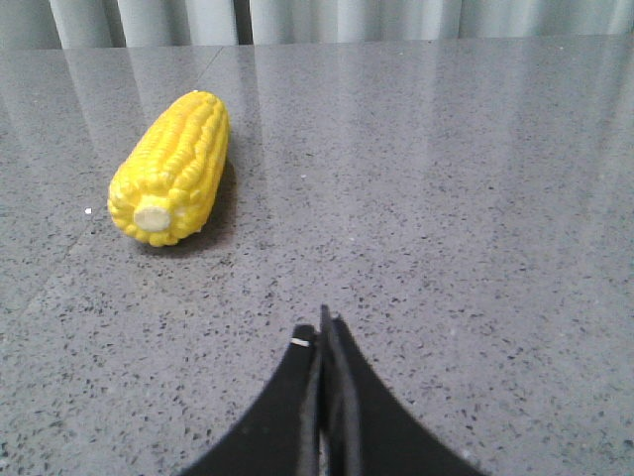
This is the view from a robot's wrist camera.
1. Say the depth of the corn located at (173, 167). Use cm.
23.4cm
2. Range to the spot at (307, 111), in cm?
42.8cm
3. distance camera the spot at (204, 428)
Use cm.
16.6cm
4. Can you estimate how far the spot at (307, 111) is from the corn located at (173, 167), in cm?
21.6cm
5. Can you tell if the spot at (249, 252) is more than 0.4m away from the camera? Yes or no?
no
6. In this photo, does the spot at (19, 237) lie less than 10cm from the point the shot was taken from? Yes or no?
no
